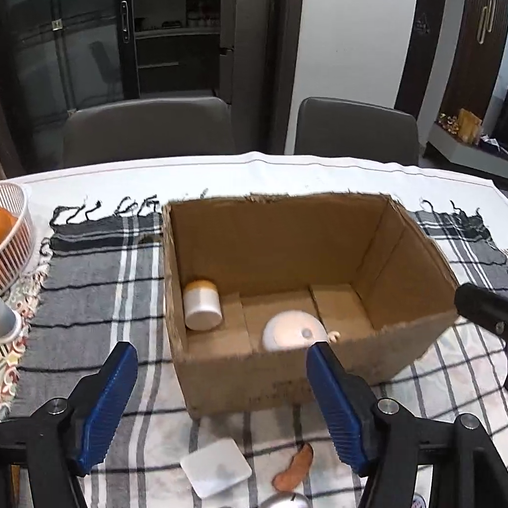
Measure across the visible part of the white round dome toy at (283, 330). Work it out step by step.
True size ≈ 6.6 cm
Edge pixels: (262, 333), (323, 325)
Size in the image = √((323 - 262)² + (333 - 325)²) = 62 px
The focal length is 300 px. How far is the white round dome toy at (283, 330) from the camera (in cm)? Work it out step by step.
Depth = focal length · true size / size in the image = 300 · 6.6 / 62 = 31.9 cm
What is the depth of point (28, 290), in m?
0.368
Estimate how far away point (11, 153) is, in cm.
131.9
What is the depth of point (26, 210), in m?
0.377
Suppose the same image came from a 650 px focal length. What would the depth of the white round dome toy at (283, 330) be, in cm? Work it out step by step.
Depth = focal length · true size / size in the image = 650 · 6.6 / 62 = 69.2 cm
